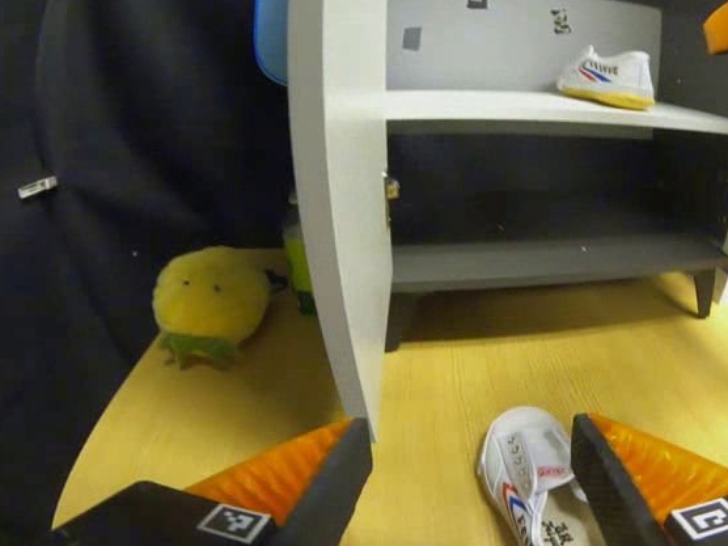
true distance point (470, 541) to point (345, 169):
34 cm
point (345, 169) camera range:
20 cm
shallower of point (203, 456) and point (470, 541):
point (470, 541)
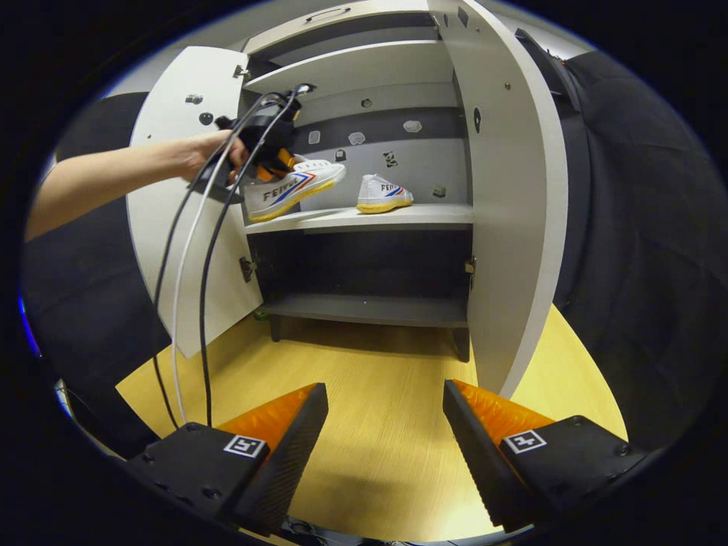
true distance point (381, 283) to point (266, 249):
31 cm
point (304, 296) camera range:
57 cm
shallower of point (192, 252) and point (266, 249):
point (192, 252)
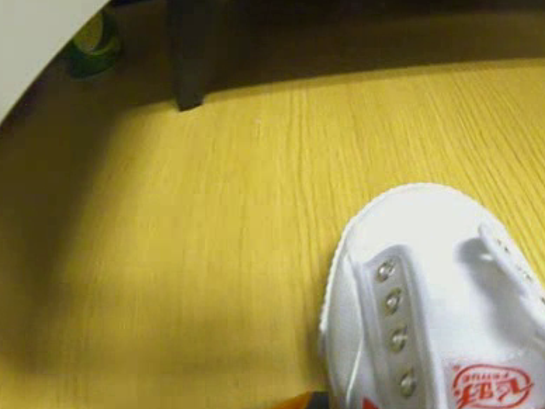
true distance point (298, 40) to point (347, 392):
33 cm
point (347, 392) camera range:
14 cm
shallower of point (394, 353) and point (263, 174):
point (394, 353)
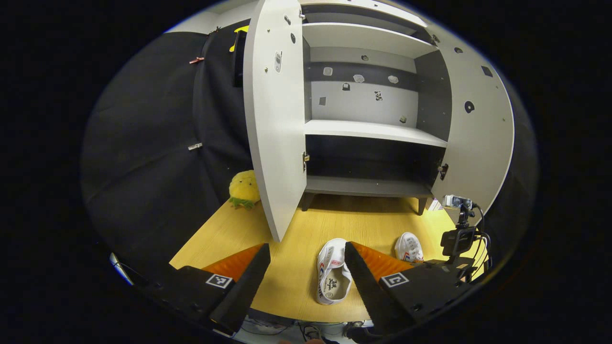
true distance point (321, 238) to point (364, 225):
15 cm
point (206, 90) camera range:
67 cm
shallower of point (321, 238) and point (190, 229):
point (321, 238)
